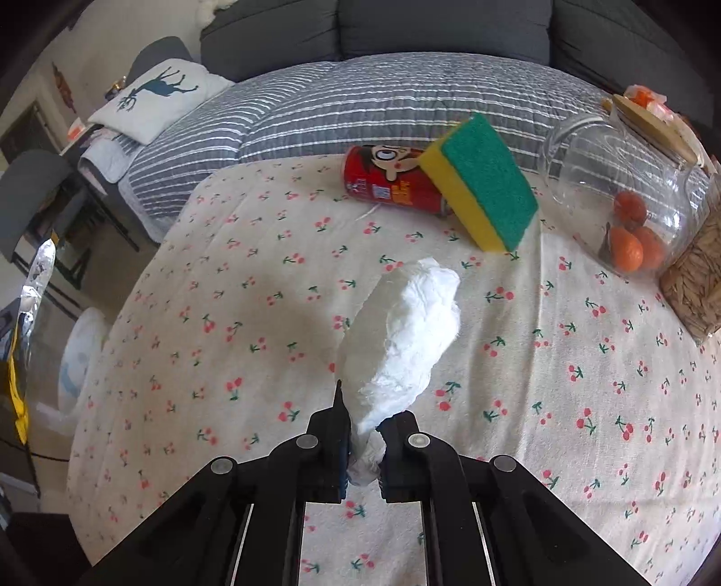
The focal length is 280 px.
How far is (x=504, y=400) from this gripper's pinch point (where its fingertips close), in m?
0.08

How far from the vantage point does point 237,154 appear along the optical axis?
361 mm

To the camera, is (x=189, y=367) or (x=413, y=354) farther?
(x=189, y=367)

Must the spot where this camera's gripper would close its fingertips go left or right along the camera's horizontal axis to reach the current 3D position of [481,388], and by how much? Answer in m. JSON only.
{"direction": "right", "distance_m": 0.067}

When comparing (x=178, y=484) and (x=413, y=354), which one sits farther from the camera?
(x=178, y=484)

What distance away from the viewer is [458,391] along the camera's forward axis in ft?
0.49

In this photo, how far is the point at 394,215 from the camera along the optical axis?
0.22 m

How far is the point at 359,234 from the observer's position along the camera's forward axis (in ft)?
0.72

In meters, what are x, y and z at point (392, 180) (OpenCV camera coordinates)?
(0.023, -0.102, 0.191)

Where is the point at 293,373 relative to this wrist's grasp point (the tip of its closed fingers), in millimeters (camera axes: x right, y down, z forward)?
(-46, 0, 44)

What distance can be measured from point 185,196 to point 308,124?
1.119 feet

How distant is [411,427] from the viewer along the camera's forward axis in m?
0.08

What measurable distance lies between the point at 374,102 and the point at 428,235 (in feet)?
0.71

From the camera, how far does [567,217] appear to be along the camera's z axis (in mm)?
175

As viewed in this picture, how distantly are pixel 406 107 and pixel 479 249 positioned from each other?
206 mm

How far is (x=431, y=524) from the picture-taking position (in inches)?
1.83

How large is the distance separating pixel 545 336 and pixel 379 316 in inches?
4.78

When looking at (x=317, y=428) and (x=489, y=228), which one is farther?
(x=489, y=228)

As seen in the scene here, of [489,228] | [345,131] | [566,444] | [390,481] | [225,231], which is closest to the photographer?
[390,481]

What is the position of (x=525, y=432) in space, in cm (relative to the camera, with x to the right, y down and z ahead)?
(8.9, 6.4, 12.4)

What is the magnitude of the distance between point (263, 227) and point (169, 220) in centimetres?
55.3

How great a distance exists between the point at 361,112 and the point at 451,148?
213 millimetres

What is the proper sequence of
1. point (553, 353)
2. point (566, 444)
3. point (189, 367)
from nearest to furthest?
1. point (566, 444)
2. point (553, 353)
3. point (189, 367)

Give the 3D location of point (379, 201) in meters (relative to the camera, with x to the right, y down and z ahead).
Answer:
(0.014, -0.094, 0.214)

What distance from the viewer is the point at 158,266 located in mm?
273

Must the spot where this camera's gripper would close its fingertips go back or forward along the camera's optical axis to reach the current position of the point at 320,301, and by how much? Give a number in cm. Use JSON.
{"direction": "forward", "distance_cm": 6.7}

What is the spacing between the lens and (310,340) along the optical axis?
0.18m
